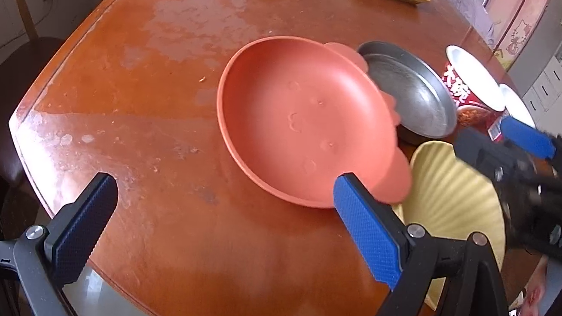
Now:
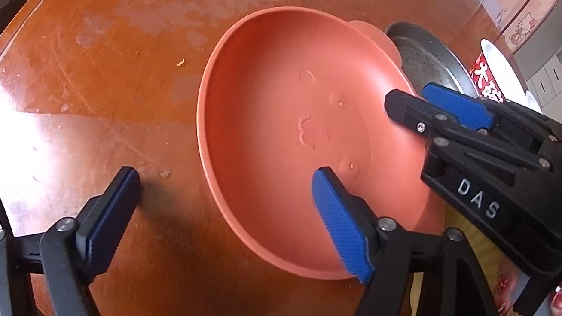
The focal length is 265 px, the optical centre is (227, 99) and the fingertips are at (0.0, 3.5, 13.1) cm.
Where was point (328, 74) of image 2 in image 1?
[310, 83]
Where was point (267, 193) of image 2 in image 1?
[267, 159]
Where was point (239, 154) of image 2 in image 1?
[245, 134]
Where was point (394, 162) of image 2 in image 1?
[364, 140]
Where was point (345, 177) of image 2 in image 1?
[326, 152]
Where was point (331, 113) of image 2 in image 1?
[313, 109]
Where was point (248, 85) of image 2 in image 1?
[251, 91]
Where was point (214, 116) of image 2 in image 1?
[227, 112]
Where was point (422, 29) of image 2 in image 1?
[393, 45]
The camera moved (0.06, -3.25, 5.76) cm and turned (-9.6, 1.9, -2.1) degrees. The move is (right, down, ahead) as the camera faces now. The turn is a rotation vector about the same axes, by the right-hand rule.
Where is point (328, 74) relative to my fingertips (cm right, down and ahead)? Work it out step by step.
Same point in image 1: (310, 83)
Lens distortion: small
Without the rotation = (310, 83) rotated by (9.6, -1.9, 2.1) degrees = (304, 41)
Disparity in y = 41 - 74 = -33 px
Pixels from centre = 41 - 99 = -58 px
Depth = (focal length × move down - pixels from centre × move ahead) / disparity = (265 × (-3.25) - (-58) × 5.76) / (-33) = (-861.25 - (-334.08)) / (-33) = -527.17 / (-33) = 16.0 cm
Right of the camera ≈ 6.5 cm
Down from the camera ≈ -1.6 cm
From the fingertips = (right, down, depth) - fingertips = (6.5, -1.6, 16.0) - (0.0, 3.5, 13.1) = (6.5, -5.1, 2.9) cm
Is that point where the fingertips would close? no
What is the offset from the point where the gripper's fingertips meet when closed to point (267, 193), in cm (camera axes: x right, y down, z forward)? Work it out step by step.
Same point in image 1: (267, 159)
Lens distortion: small
Without the rotation = (267, 159) rotated by (9.6, -1.9, 2.1) degrees = (256, 115)
Disparity in y = 115 - 193 = -78 px
Pixels from centre = 115 - 99 = 16 px
Depth = (focal length × move down - pixels from centre × move ahead) / disparity = (265 × (-3.25) - 16 × 5.76) / (-78) = (-861.25 - 92.16) / (-78) = -953.41 / (-78) = 12.2 cm
Right of the camera ≈ 1.9 cm
Down from the camera ≈ 4.6 cm
From the fingertips = (right, down, depth) - fingertips = (1.9, 4.6, 12.2) - (0.0, 3.5, 13.1) = (1.9, 1.1, -0.9) cm
Is that point where the fingertips would close? yes
